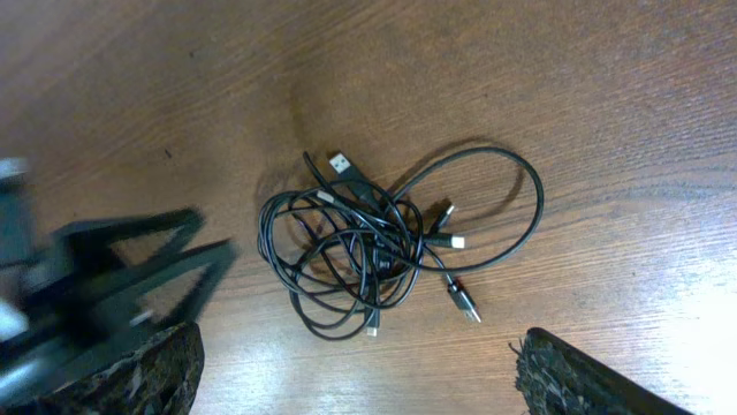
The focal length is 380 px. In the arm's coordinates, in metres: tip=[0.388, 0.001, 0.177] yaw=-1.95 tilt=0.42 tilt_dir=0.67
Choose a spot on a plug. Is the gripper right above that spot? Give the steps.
Plug: at (462, 299)
Spot straight below the gripper: (460, 202)
Gap right in the image ≈ 0.006 m
Gap up in the image ≈ -0.072 m
Image right, in the arm's axes = (cos(yaw), sin(yaw)) = (cos(-1.95), sin(-1.95)) = (-0.370, -0.929)
Image up, in the arm's axes = (-sin(yaw), cos(yaw)) = (0.929, -0.370)
Move = gap right * image right + gap up * image up = 0.006 * (-0.370, -0.929) + (-0.072) * (0.929, -0.370) = (-0.069, 0.021) m
Goal = tip + move = (0.388, 0.001) + (-0.069, 0.021) = (0.319, 0.022) m
Distance to move = sqrt((-0.069)^2 + 0.021^2) = 0.072 m
Lined up (within 0.02 m)? 0.072 >= 0.02, so no
